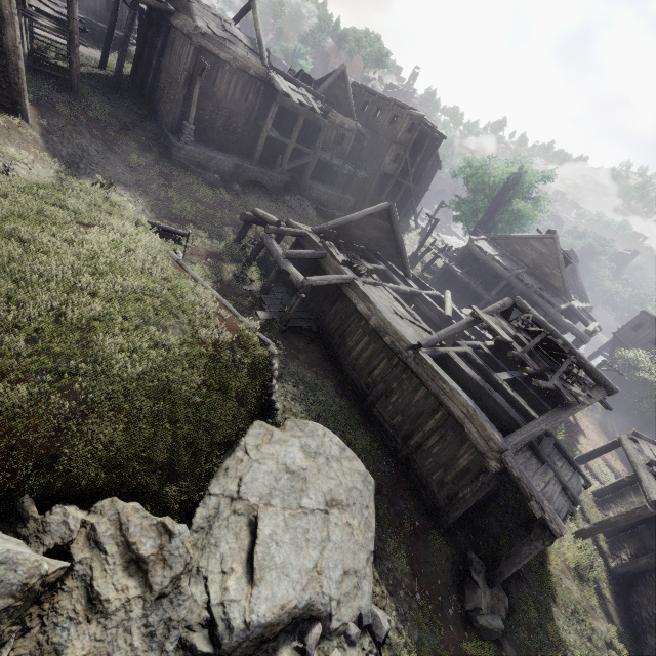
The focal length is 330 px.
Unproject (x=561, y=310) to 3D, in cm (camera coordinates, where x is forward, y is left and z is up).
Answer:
(2412, -1715, 132)

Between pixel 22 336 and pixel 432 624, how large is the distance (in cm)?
1193

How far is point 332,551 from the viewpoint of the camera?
316 inches

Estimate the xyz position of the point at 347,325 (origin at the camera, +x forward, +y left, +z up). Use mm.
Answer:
(15312, -933, 120)

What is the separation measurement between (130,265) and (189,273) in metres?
1.88

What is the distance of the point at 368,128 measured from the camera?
110 feet

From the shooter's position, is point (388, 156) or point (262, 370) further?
point (388, 156)

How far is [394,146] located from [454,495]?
3119 centimetres

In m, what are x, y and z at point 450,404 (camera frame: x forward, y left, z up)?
(11.60, -4.33, -2.70)

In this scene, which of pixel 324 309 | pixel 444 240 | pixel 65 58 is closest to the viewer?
pixel 324 309

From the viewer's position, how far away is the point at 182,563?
551cm

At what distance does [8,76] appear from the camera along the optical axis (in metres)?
13.2

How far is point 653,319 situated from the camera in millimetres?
27656

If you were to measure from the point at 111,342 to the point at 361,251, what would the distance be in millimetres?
16803

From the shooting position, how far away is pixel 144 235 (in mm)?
9492

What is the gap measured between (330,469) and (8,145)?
16.9 m

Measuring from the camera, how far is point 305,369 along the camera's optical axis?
14148 mm

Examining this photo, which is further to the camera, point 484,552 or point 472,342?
point 472,342

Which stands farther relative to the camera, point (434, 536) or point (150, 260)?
point (434, 536)

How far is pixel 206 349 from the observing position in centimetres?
812

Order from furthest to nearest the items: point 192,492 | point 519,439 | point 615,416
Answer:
1. point 615,416
2. point 519,439
3. point 192,492

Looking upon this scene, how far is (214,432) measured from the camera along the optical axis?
27.6 feet

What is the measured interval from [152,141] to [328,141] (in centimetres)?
1436
